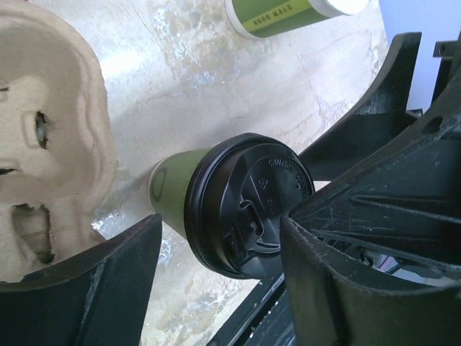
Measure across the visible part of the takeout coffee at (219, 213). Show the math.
Real size ≈ 8.0 cm
Opposite edges: (200, 262), (253, 133)
Size in the image = √((253 - 200)² + (262 - 133)²) = 139 px
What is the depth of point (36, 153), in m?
0.16
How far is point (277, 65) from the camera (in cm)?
32.3
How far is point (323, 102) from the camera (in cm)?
37.9
